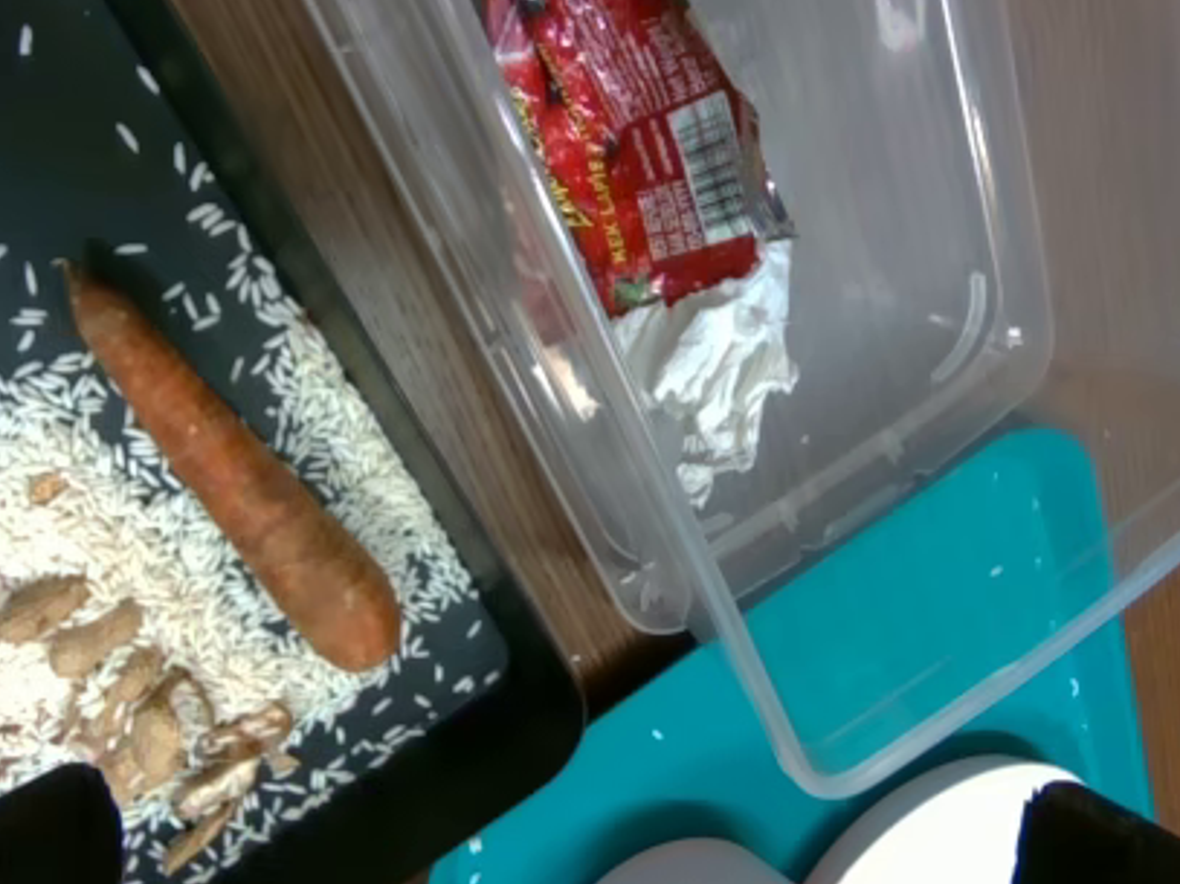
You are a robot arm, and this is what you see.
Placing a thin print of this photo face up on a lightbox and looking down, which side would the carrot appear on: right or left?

Left

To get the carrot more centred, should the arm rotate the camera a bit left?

Yes

